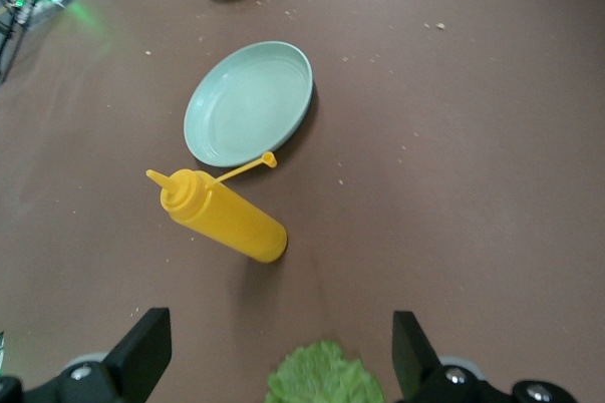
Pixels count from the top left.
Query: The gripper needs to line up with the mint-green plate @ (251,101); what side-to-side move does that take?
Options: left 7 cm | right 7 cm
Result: left 7 cm
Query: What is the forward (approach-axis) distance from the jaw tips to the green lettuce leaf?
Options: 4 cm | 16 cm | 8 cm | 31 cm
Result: 16 cm
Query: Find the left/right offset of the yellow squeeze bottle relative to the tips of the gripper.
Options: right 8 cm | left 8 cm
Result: left 8 cm
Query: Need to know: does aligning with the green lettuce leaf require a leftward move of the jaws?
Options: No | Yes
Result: No
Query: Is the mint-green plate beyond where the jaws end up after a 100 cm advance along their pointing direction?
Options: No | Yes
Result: No
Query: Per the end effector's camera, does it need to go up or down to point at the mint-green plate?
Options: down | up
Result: up
